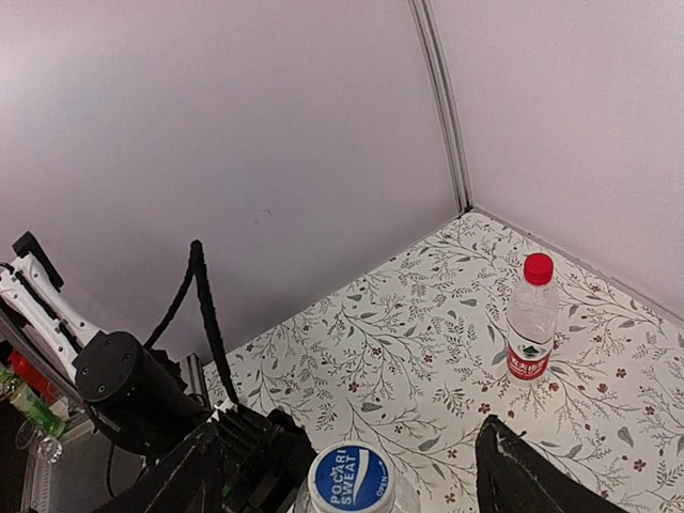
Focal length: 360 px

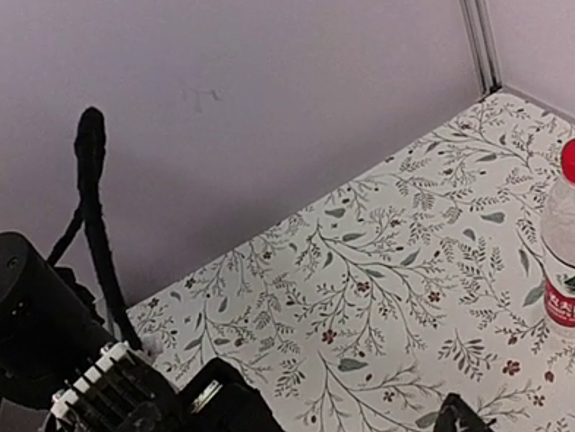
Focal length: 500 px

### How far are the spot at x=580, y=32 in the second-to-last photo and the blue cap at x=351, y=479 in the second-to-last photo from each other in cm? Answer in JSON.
{"result_cm": 57.9}

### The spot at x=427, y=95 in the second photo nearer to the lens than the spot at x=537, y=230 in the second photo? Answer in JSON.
{"result": false}

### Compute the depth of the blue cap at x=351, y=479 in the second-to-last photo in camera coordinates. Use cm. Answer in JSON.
{"result_cm": 10.2}

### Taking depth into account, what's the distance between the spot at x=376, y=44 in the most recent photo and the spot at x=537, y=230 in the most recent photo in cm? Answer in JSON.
{"result_cm": 36.9}

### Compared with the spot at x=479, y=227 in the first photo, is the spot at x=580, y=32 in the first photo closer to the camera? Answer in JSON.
{"result": true}

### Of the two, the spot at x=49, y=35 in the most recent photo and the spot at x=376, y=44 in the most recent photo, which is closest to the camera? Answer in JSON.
{"result": "spot at x=49, y=35 in the most recent photo"}

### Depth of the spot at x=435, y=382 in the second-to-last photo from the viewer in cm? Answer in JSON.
{"result_cm": 51.3}

